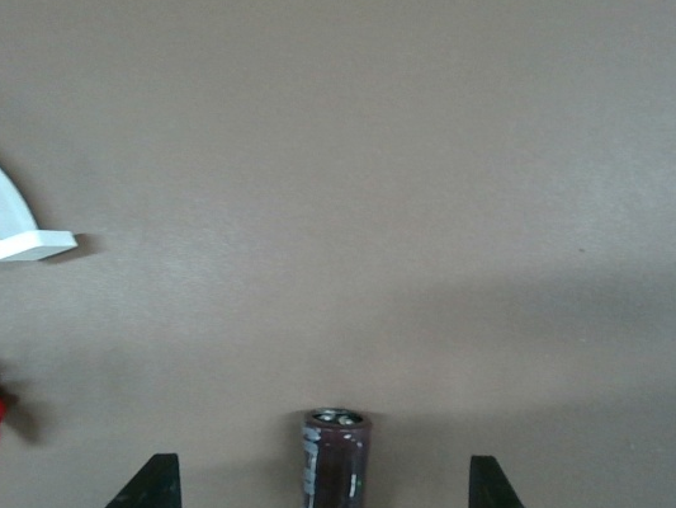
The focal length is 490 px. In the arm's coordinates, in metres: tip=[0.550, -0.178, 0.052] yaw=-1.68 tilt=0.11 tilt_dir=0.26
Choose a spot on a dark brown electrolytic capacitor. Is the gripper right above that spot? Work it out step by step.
Dark brown electrolytic capacitor: pixel (335, 433)
Going straight down, the gripper lands at: (332, 454)
Offset right in the image ≈ 0.001 m
Offset up in the image ≈ 0.008 m
Image right, in the arm's axes = (cos(yaw), sin(yaw)) = (cos(-1.68), sin(-1.68)) = (-0.109, -0.994)
Image up, in the arm's axes = (-sin(yaw), cos(yaw)) = (0.994, -0.109)
Move = offset right · image right + offset up · image up = 0.001 · (-0.109, -0.994) + 0.008 · (0.994, -0.109) = (0.008, -0.002) m
New position = tip + move = (0.550, -0.178) + (0.008, -0.002) = (0.558, -0.180) m
Length of the move = √(0.008² + (-0.002)²) = 0.008 m
Lined up (within 0.02 m)? 0.008 < 0.02, so yes
